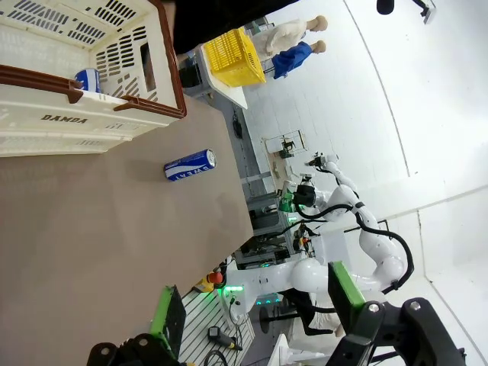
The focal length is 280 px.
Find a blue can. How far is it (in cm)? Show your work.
Location: (200, 162)
Edge pixels: (165, 173), (214, 157)
Apparent span = sqrt((214 - 165)^2 + (173 - 157)^2) = 52 px
Real span: about 13.6 cm
Depth = focal length * real span / apparent span = 280 * 13.6 / 52 = 73.2 cm
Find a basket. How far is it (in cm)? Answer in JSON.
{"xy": [231, 52], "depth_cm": 122.4}
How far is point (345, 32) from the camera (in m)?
3.722
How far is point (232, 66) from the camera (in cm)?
120.2
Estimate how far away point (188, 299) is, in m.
0.880
